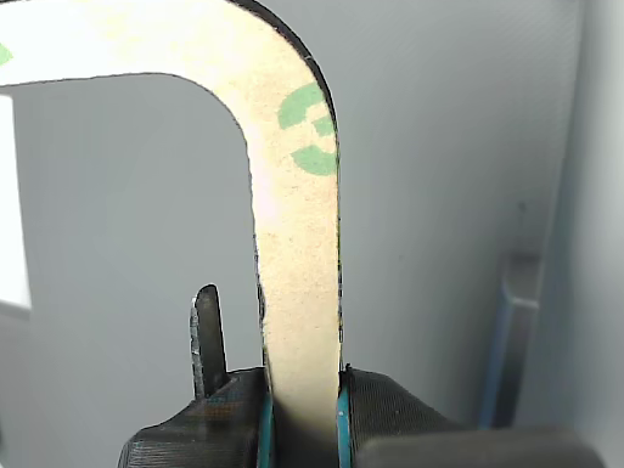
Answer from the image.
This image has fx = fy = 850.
<question>Work out which of the spot at pixel (421,154) and the spot at pixel (10,351) is closer to the camera. Answer in a sentence.</question>
<answer>The spot at pixel (421,154) is in front.</answer>
<question>Who's closer to the camera, the spot at pixel (394,218) or the spot at pixel (74,266)? Tell me briefly.</question>
<answer>Looks like the spot at pixel (394,218).</answer>
<question>how far away is the spot at pixel (374,28) from the camera in this shot
Round it. Tell me briefly.</question>
<answer>Maybe 18 cm.</answer>
<question>Give me the depth of the spot at pixel (121,285). Round it. Answer in a sentence.</question>
<answer>Its depth is about 23 cm.</answer>
<question>I want to know how far the spot at pixel (473,123) is from the spot at pixel (74,266). Round it. Answer in a sentence.</question>
<answer>That's roughly 12 cm.</answer>
